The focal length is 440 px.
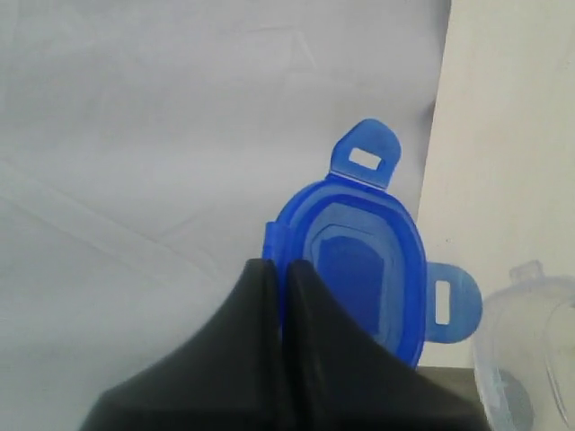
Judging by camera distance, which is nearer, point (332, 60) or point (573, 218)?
point (573, 218)

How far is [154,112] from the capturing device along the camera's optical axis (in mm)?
441

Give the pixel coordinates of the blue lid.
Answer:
(359, 261)

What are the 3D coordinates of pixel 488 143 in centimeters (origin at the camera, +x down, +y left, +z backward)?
(-5.1, -19.7, -43.3)

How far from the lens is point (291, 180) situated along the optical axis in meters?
0.489

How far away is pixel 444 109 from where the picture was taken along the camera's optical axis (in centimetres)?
50.1

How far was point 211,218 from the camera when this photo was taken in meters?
0.472

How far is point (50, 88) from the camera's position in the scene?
0.413 metres

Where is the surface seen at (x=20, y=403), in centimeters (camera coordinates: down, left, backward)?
(20.9, 26.6, -44.7)

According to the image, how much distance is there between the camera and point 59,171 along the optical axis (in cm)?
42.6

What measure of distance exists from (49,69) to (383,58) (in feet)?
1.108

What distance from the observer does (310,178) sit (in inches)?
19.47

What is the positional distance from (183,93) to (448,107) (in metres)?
0.288

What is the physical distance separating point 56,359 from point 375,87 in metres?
0.441

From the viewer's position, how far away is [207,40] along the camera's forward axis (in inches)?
17.39

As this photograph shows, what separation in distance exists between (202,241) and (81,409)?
0.698 ft

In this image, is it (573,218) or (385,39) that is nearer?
(573,218)
